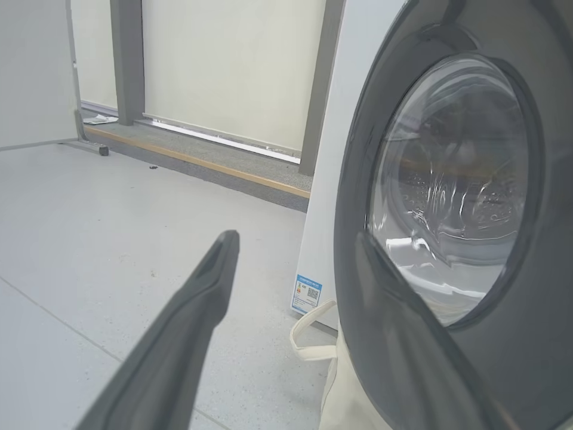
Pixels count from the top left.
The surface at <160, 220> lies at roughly 112.5 centimeters from the camera.
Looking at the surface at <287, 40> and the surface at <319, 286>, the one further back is the surface at <287, 40>.
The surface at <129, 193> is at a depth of 130.4 centimeters.
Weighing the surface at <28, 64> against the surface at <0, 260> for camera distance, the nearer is the surface at <0, 260>.
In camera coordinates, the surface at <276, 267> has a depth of 94.1 centimeters.
